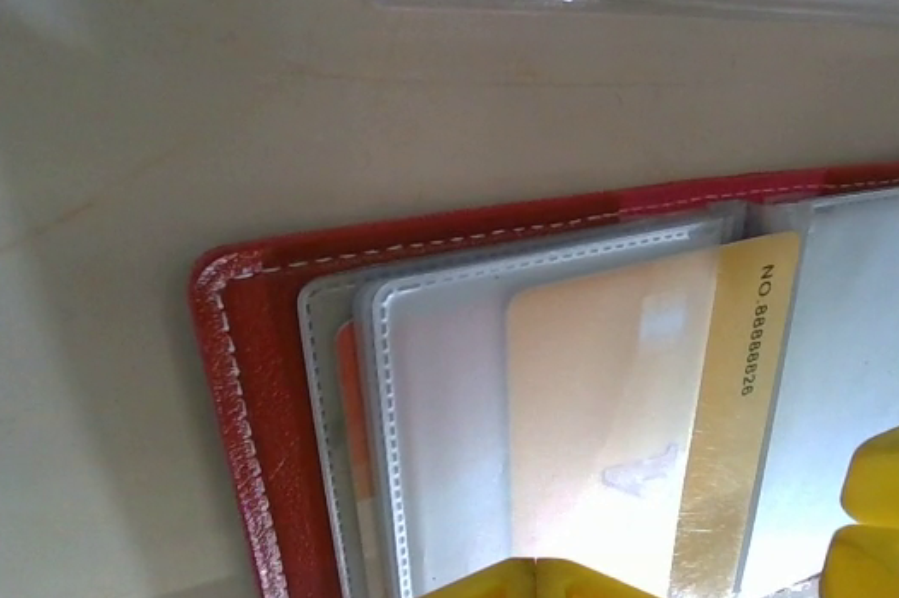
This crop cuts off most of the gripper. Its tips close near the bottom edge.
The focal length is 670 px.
<question>Move the jaws to point at the tan credit card at pixel (605,345): how far each way?
[A] right 0.01 m, then up 0.03 m
[B] right 0.01 m, then down 0.03 m</question>
<answer>[A] right 0.01 m, then up 0.03 m</answer>
<question>How far should I advance the hand so its fingertips are level with the tan credit card at pixel (605,345)?</question>
<answer>0.02 m</answer>
